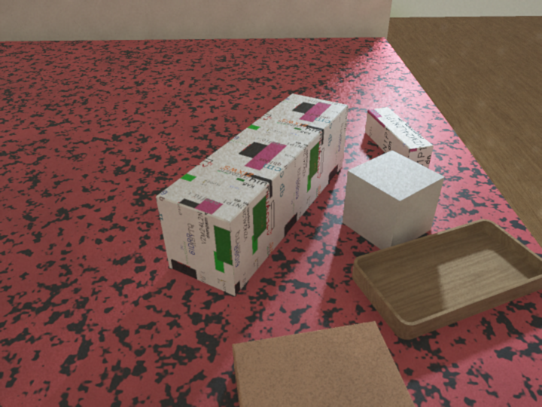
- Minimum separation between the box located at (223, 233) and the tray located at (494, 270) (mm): 59
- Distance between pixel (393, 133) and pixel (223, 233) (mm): 226
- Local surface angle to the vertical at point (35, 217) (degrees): 90
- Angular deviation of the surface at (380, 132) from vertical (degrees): 0
